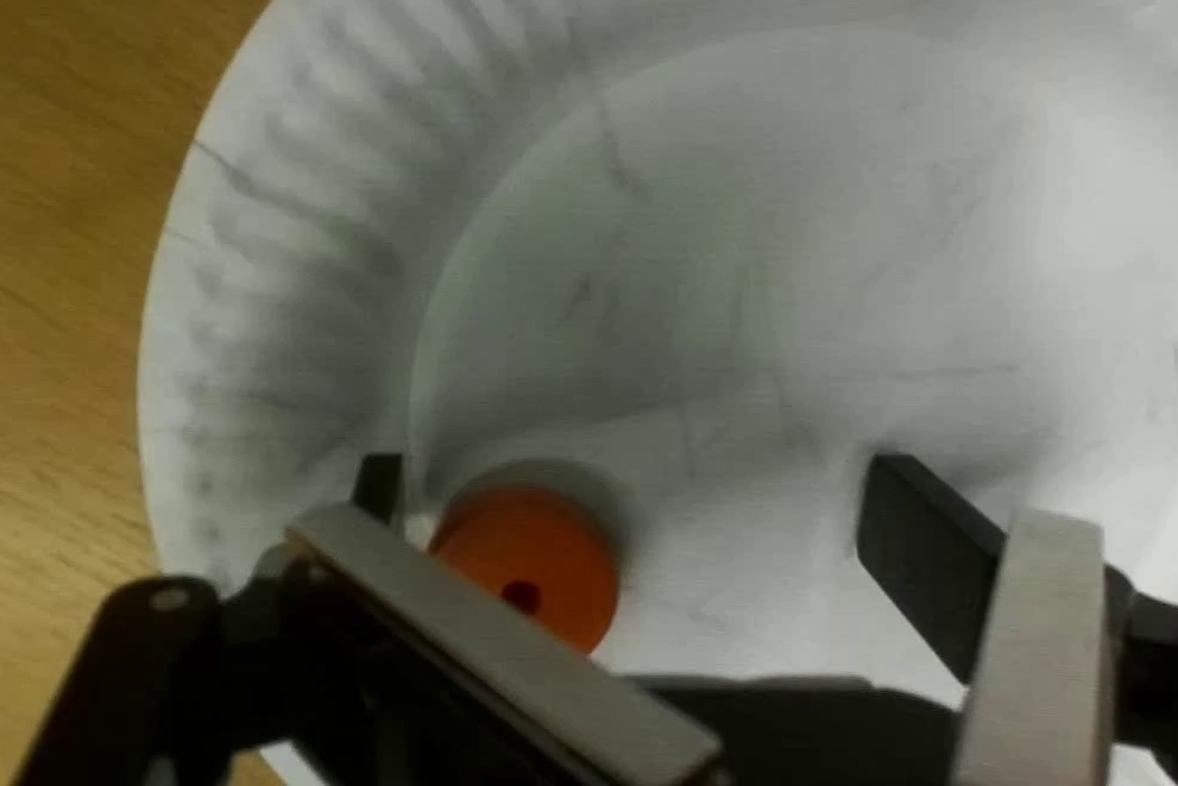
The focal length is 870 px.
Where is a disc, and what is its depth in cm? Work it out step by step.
Pixel: (535, 553)
Endpoints: (463, 501), (617, 603)
Apparent size = √((617 - 463)² + (603 - 501)²) = 185 px
True size ≈ 3.4 cm
Depth = focal length · true size / apparent size = 870 · 3.4 / 185 = 16.0 cm
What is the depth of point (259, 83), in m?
0.146
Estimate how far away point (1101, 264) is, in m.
0.152
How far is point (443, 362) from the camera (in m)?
0.163
